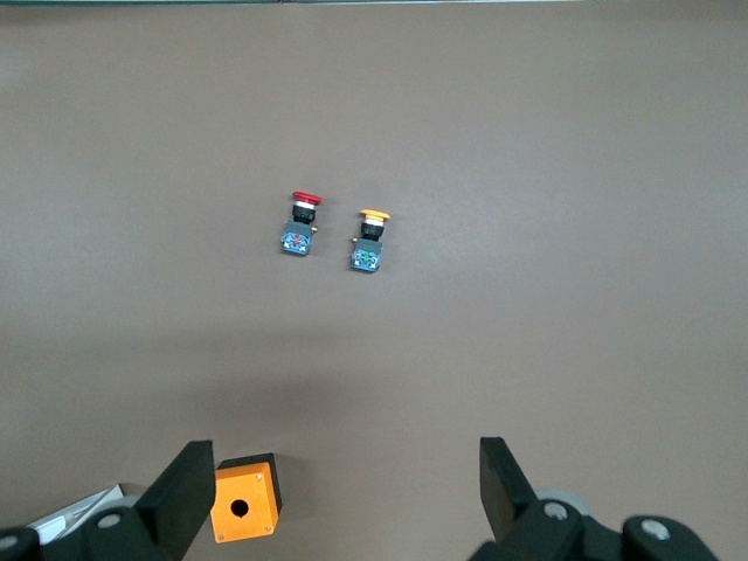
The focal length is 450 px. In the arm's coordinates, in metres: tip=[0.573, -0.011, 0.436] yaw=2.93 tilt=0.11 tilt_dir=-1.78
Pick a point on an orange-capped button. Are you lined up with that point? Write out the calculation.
Orange-capped button: pixel (371, 239)
Where the gripper would land: (366, 324)
Error right in the picture ≈ 0.009 m
Error up in the picture ≈ 0.111 m
Picture right, in the arm's axes = (cos(yaw), sin(yaw)) = (cos(2.93), sin(2.93)) = (-0.978, 0.210)
Picture up, in the arm's axes = (-sin(yaw), cos(yaw)) = (-0.210, -0.978)
Move = error right × picture right + error up × picture up = 0.009 × (-0.978, 0.210) + 0.111 × (-0.210, -0.978) = (-0.032, -0.107) m
Goal = tip + move = (0.573, -0.011) + (-0.032, -0.107) = (0.541, -0.118) m
Length of the move = √((-0.032)² + (-0.107)²) = 0.112 m
Lined up (within 0.02 m)? 0.112 ≥ 0.02, so no
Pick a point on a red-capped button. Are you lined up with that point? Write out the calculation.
Red-capped button: pixel (302, 222)
Where the gripper would land: (366, 324)
Error right in the picture ≈ -0.079 m
Error up in the picture ≈ 0.133 m
Picture right, in the arm's axes = (cos(yaw), sin(yaw)) = (cos(2.93), sin(2.93)) = (-0.978, 0.210)
Picture up, in the arm's axes = (-sin(yaw), cos(yaw)) = (-0.210, -0.978)
Move = error right × picture right + error up × picture up = -0.079 × (-0.978, 0.210) + 0.133 × (-0.210, -0.978) = (0.049, -0.147) m
Goal = tip + move = (0.573, -0.011) + (0.049, -0.147) = (0.622, -0.158) m
Length of the move = √(0.049² + (-0.147)²) = 0.155 m
Lined up (within 0.02 m)? 0.155 ≥ 0.02, so no
